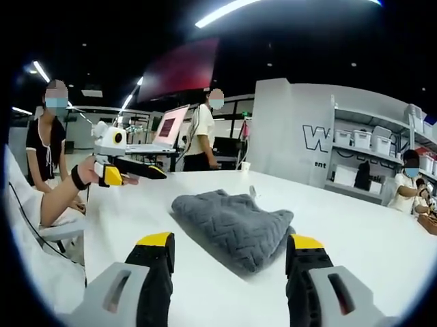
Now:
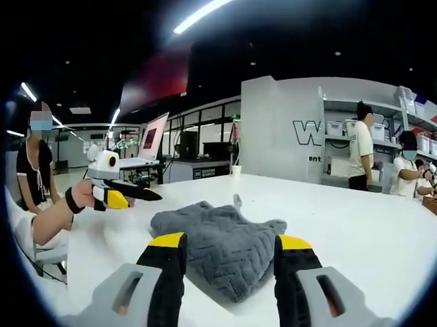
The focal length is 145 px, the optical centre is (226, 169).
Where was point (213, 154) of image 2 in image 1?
[221, 149]
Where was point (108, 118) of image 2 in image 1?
[120, 103]
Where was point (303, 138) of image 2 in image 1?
[311, 143]
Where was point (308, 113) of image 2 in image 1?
[318, 119]
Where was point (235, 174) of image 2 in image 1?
[243, 170]
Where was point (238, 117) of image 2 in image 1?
[250, 115]
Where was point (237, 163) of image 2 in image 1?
[244, 160]
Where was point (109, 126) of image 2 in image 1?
[119, 111]
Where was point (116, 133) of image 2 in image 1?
[125, 118]
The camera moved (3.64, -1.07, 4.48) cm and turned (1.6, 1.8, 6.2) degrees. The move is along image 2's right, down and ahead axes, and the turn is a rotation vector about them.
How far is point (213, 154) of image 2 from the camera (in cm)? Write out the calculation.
In image 1: (221, 149)
Lens distortion: small
With the camera's turn undone = (221, 149) rotated by (-1.6, -1.8, -6.2) degrees = (215, 154)
Shift in x = 215 - 213 = 2 px, too small to triangulate
Depth ≈ 317.9 cm
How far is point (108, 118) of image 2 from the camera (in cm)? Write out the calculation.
In image 1: (120, 103)
Lens distortion: too large to triangulate
Depth ≈ 413.5 cm
